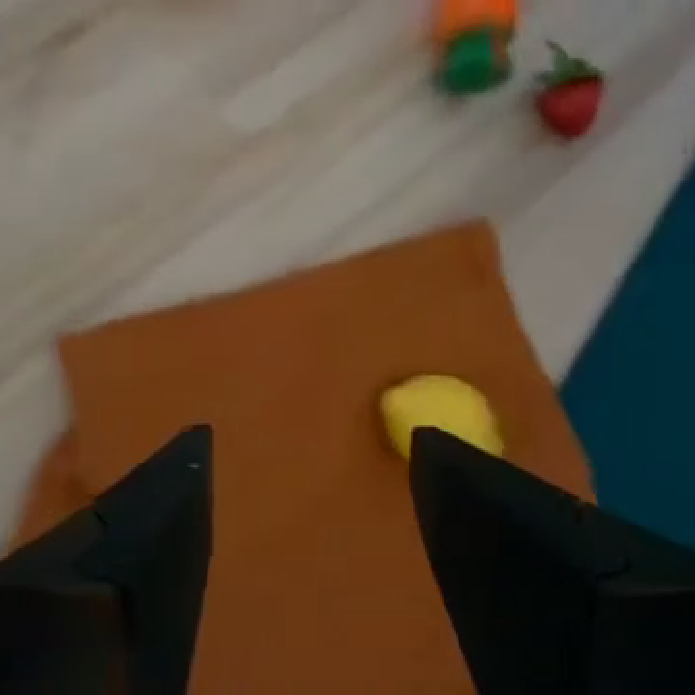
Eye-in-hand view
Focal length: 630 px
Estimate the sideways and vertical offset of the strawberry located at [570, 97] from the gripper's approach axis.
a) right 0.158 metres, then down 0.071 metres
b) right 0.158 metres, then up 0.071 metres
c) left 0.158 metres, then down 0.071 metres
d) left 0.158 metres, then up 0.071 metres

b

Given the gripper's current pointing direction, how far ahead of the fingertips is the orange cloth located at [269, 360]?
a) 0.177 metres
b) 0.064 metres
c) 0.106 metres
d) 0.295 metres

a

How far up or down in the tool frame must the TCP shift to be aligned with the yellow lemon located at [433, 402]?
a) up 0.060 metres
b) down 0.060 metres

b

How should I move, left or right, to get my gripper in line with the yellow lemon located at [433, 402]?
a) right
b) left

a

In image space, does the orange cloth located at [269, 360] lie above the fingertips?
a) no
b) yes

b

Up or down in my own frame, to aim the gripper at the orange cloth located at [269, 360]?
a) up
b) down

b

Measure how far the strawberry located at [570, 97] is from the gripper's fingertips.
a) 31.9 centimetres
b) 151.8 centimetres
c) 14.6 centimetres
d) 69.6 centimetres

a

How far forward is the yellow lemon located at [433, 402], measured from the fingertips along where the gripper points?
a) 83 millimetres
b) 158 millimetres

b

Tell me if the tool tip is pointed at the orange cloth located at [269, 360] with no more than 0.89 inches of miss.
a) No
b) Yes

a

